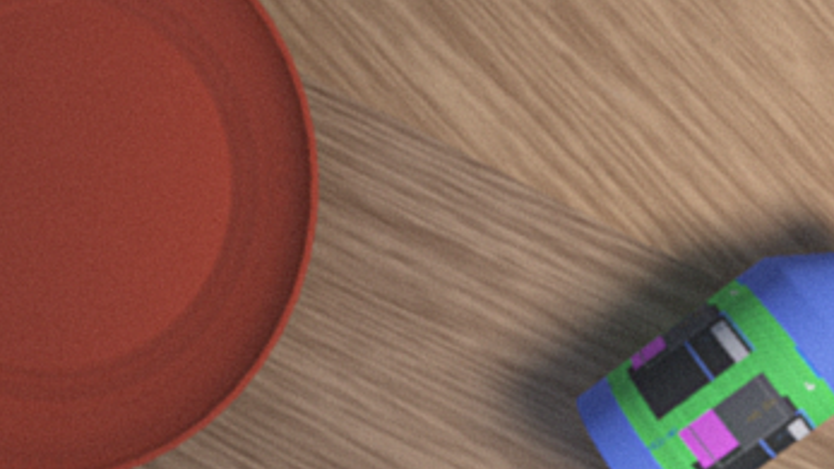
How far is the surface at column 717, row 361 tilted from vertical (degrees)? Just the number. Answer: 58
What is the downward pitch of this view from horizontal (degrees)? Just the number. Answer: 78
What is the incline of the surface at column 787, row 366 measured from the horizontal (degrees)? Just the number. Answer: 3
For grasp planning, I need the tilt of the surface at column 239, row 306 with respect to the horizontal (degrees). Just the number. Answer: 23
